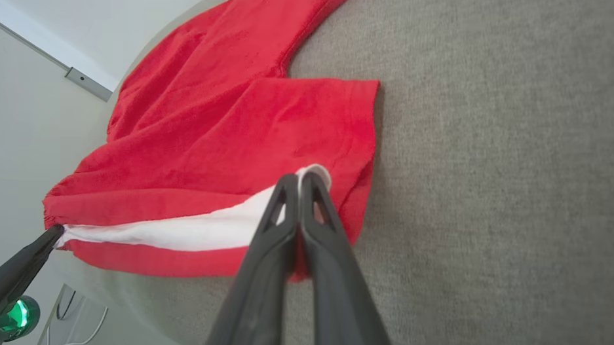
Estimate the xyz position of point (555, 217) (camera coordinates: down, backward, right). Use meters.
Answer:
(0.014, -0.096, 0.077)

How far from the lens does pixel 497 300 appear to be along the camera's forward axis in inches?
3.92

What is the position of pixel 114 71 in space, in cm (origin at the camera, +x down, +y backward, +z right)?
(-32.5, -103.4, -61.9)

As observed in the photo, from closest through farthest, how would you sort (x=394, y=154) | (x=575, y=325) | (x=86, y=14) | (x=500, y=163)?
(x=575, y=325), (x=500, y=163), (x=394, y=154), (x=86, y=14)

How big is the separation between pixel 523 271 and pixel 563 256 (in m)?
0.012

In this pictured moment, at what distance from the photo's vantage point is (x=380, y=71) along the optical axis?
16.1 cm

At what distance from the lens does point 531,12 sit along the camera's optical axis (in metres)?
0.121

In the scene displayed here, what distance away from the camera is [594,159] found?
0.094m

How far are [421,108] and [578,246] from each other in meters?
0.076

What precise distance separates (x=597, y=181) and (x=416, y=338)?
0.076 m

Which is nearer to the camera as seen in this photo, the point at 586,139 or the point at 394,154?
the point at 586,139

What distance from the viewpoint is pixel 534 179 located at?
0.338ft

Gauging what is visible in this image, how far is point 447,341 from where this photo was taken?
4.15 inches

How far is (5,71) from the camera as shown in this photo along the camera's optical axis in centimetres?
87.7

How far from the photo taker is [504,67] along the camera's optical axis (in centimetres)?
12.1

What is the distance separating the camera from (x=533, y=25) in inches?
4.69

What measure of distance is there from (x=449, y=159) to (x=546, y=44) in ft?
0.175

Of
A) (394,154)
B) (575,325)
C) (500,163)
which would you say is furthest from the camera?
(394,154)

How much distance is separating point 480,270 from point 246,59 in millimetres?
221

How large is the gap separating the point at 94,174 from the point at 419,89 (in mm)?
288

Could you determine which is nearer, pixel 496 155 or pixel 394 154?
pixel 496 155

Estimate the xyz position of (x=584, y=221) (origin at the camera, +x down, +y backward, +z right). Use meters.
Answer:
(0.015, -0.092, 0.082)
